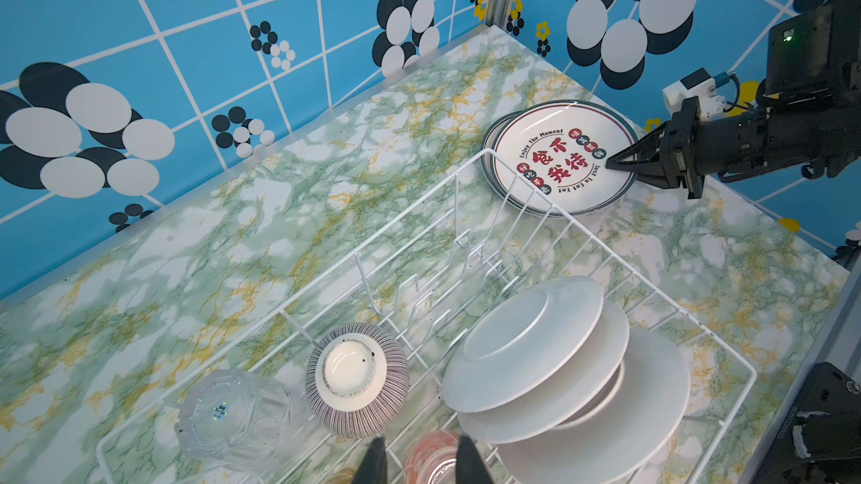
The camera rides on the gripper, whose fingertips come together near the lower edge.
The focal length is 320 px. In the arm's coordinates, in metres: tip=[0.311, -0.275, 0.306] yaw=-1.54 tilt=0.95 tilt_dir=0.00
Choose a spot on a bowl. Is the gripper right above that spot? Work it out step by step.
Bowl: at (357, 386)
Going straight down, the gripper lands at: (408, 450)
Offset right in the picture ≈ -0.047 m
Offset up in the picture ≈ 0.050 m
Picture right, in the arm's axes = (cos(yaw), sin(yaw)) = (cos(-1.54), sin(-1.54)) = (0.031, -1.000)
Picture up, in the arm's axes = (-sin(yaw), cos(yaw)) = (1.000, 0.031)
Move = offset right * picture right + offset up * picture up = -0.047 * (0.031, -1.000) + 0.050 * (1.000, 0.031) = (0.049, 0.049) m
Target = tip + move = (0.311, -0.275) + (0.049, 0.049) = (0.360, -0.226) m
Distance to move = sqrt(0.049^2 + 0.049^2) = 0.069 m
Lined up (within 0.02 m)? 0.069 >= 0.02, so no
